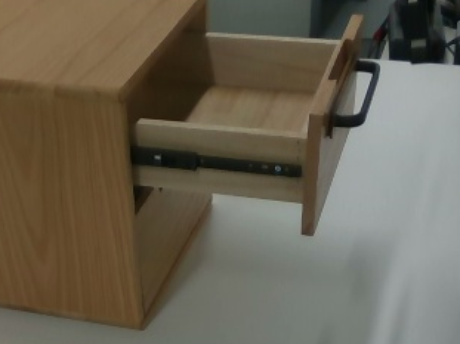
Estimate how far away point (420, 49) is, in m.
1.030
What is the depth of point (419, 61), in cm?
104.5
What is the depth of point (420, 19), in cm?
98.1
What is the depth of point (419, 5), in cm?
95.9
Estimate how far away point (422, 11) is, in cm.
96.7
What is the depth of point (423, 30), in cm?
99.7
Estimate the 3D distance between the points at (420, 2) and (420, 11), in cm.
1.2
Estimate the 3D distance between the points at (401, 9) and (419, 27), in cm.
4.2
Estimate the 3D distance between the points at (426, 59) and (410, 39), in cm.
3.1
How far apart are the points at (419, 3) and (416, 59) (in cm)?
9.3
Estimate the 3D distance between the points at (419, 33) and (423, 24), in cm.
2.8
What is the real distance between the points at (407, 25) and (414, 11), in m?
0.030
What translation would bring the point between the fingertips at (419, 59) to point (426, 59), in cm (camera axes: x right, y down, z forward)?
0.5, 0.3, -1.3
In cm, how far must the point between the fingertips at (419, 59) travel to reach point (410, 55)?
1.6
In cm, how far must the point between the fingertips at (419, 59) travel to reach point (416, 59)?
1.7
